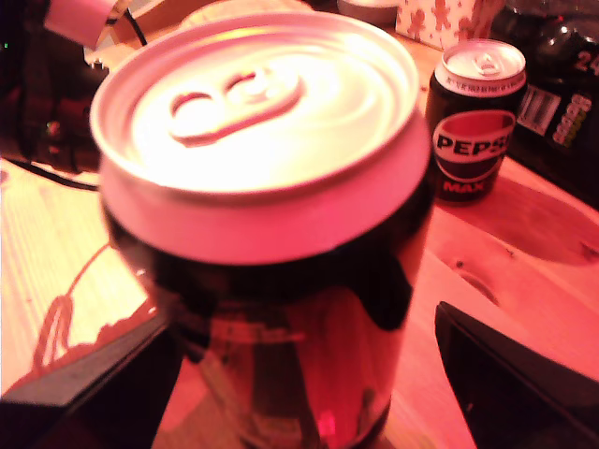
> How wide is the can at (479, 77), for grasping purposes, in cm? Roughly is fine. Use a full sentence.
Edge to edge, the can at (479, 77) spans 6 cm.
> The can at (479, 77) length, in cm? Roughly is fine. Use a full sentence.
In real life, the can at (479, 77) is about 12 cm long.
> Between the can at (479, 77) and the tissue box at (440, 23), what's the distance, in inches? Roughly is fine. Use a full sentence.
Measured in 3D, the distance from the can at (479, 77) to the tissue box at (440, 23) is 11 in.
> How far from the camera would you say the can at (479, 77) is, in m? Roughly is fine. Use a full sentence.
The distance between the lens and the can at (479, 77) is 0.28 m.
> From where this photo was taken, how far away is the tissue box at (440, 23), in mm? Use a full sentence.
In camera coordinates, the tissue box at (440, 23) has a depth of 509 mm.
